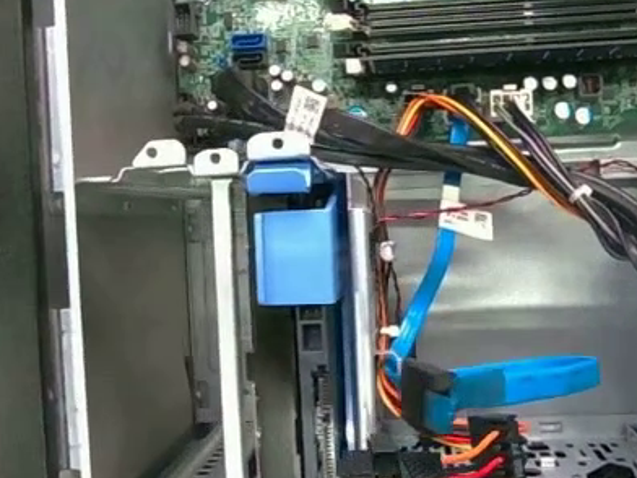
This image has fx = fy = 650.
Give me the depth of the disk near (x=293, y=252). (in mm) ~179 millimeters
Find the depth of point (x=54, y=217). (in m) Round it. ~0.18 meters
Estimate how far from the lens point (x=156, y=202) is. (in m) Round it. ~0.30 meters
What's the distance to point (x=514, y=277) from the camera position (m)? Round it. ~0.33 meters
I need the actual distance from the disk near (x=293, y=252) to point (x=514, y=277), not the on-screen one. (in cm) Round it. ~18 centimeters
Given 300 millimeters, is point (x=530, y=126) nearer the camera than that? yes
